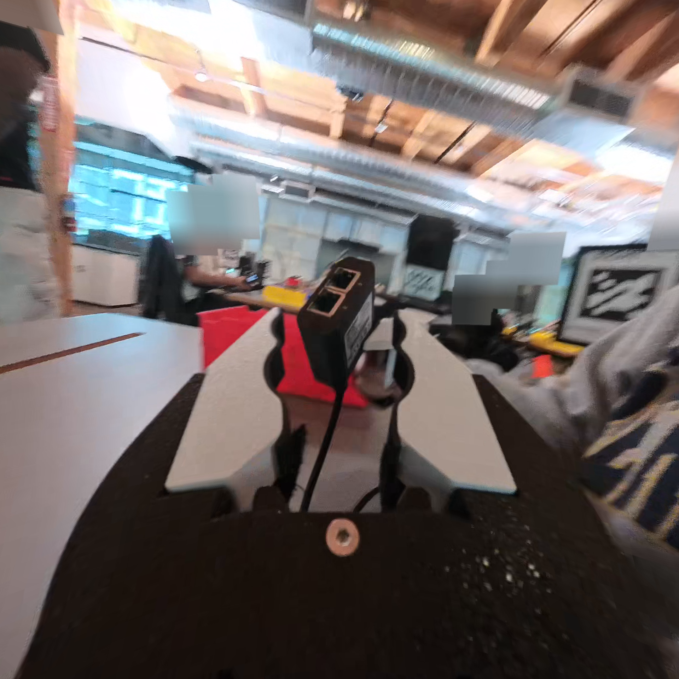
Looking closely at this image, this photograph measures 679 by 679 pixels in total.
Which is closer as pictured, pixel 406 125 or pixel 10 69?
pixel 10 69

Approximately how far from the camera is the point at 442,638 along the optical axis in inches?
1.56

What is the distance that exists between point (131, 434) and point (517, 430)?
33.0 cm

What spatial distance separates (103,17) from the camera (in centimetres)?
327.3

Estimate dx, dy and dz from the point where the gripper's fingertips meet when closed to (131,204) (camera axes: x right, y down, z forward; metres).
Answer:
(-3.388, -2.175, 4.485)

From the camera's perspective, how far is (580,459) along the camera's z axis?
13.00 inches

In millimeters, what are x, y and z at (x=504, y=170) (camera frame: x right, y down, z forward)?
(2584, -2650, 4461)

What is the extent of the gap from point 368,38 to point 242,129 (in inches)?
111.89

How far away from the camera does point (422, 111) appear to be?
3.784m

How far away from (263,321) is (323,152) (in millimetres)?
5192

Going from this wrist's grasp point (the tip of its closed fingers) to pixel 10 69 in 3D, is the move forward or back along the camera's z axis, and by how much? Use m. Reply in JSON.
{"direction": "forward", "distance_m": 0.616}

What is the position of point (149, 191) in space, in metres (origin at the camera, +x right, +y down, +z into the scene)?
(-3.121, -2.435, 4.686)

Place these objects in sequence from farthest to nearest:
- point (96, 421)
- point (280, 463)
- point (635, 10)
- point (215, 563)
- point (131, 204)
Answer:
point (131, 204)
point (635, 10)
point (96, 421)
point (280, 463)
point (215, 563)

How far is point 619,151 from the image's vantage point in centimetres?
268.4

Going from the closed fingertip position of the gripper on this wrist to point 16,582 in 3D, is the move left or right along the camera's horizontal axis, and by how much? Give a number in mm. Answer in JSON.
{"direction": "left", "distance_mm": 164}

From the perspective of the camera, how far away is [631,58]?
96.00 inches

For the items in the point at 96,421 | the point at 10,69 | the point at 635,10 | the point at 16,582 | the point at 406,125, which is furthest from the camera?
the point at 406,125

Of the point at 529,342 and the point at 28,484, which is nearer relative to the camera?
the point at 28,484

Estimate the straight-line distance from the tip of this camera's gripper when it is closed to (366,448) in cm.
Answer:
23.9

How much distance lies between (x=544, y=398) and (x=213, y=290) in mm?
2134

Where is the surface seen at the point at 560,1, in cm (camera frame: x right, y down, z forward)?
(171.1, -261.1, 220.4)

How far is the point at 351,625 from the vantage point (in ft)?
0.133

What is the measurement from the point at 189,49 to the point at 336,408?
535.9 cm

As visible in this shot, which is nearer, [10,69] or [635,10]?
[10,69]

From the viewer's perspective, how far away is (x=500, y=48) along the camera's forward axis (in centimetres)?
241.3

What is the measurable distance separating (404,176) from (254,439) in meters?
5.425

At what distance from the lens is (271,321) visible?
0.119 m
